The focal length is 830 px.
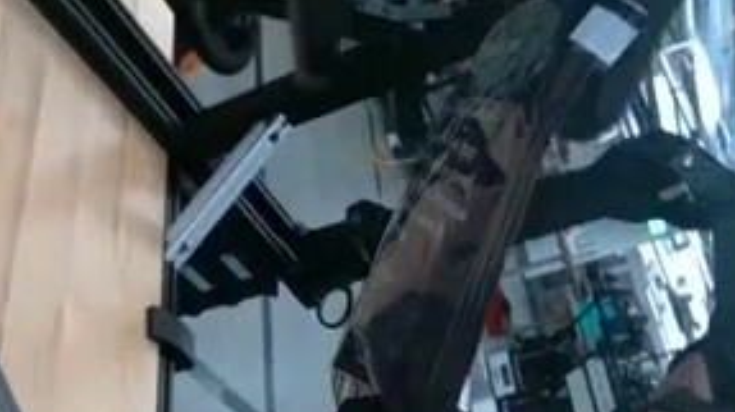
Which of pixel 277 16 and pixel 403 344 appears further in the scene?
pixel 277 16

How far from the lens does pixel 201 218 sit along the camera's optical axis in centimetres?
67.4

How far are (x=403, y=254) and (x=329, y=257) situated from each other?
0.792m

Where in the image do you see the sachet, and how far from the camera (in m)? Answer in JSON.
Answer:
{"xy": [403, 400], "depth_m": 0.095}

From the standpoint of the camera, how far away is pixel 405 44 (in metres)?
0.653

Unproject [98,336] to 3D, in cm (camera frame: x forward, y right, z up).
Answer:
(52.8, -17.6, -8.5)

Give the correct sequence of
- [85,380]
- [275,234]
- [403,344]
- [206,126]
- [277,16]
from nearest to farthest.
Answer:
[403,344], [85,380], [277,16], [206,126], [275,234]

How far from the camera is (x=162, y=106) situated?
2.292 feet

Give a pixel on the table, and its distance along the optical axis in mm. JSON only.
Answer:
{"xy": [78, 216], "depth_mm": 555}

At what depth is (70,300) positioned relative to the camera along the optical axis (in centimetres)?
51.1

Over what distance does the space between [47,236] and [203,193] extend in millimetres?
188

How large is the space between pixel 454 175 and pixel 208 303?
2.568 ft

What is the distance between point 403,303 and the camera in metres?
0.100

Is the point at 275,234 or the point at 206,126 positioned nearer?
the point at 206,126

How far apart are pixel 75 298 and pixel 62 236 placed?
0.042 meters

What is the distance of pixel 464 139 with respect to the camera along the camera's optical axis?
10.5 centimetres

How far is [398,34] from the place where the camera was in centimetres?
64.8

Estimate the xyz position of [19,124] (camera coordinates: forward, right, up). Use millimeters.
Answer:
(526, -223, 52)

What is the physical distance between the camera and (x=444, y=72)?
2.196ft
